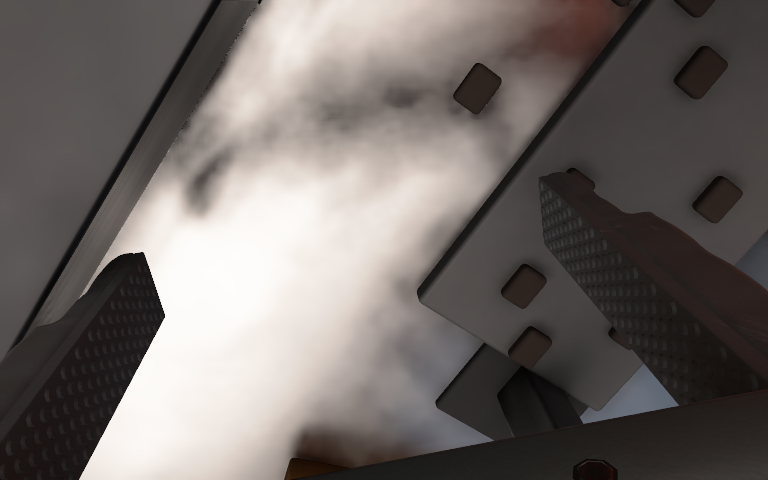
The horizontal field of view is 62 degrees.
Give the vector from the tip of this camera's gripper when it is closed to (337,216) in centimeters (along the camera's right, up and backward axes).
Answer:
(-0.7, 1.2, -4.4)

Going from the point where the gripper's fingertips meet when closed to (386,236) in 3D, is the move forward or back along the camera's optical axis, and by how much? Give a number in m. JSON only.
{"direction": "forward", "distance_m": 0.048}

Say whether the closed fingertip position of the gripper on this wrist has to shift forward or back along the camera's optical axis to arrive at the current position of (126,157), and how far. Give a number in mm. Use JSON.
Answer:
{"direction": "back", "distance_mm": 59}

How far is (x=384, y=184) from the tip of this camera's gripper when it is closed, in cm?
4.9

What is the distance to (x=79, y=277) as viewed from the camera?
202 millimetres

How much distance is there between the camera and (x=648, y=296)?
0.439 feet

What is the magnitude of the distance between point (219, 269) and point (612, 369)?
17.0 cm

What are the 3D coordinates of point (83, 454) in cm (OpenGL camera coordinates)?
(-6.8, -4.8, -14.4)

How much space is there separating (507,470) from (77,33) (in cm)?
12.5

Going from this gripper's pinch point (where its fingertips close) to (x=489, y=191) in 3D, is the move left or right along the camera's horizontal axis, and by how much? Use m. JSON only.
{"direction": "right", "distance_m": 0.053}

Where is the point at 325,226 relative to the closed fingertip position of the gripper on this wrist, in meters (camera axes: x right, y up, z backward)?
(-0.012, 0.008, -0.045)

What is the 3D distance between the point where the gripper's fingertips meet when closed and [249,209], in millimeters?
59

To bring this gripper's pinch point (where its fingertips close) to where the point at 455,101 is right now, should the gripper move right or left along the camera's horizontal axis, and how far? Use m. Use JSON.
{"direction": "right", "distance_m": 0.038}

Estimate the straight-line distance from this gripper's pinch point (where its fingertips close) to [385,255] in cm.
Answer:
5.3

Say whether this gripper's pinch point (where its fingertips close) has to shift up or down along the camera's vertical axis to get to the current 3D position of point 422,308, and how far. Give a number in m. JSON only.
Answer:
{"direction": "down", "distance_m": 0.026}

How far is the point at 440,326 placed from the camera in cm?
27.3

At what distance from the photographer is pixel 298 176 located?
0.804 ft

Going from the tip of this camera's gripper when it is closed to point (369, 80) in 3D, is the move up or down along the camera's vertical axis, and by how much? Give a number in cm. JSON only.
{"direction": "up", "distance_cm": 6.1}

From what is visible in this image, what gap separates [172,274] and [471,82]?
0.138 metres

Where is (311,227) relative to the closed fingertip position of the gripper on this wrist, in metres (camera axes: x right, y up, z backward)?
(-0.017, 0.007, -0.045)
